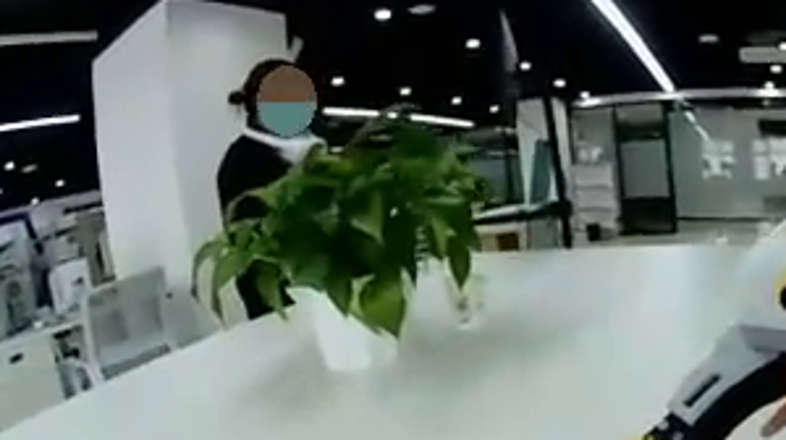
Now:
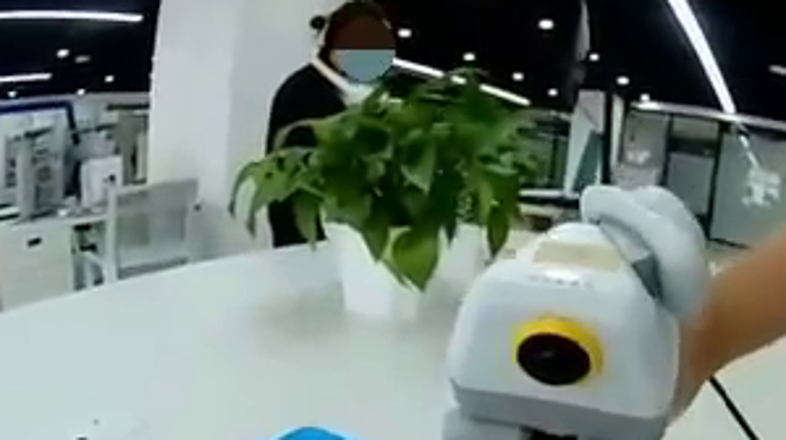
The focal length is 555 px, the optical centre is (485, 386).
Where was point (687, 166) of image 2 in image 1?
[640, 152]
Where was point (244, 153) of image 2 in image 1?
[201, 233]
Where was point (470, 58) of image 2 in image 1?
[406, 93]
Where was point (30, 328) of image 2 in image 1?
out of view
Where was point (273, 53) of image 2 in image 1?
[212, 129]
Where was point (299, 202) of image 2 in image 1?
[260, 273]
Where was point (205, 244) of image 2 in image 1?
[183, 330]
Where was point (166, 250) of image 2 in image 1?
[145, 342]
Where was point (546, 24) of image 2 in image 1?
[472, 44]
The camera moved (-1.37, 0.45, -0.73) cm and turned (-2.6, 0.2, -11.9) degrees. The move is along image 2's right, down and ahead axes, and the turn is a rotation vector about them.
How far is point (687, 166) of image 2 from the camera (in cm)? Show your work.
In image 1: (640, 152)
Lens distortion: too large to triangulate
Estimated depth ~ 515.7 cm
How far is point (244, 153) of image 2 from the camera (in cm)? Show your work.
In image 1: (201, 233)
Lens distortion: too large to triangulate
Estimated depth ~ 280.9 cm
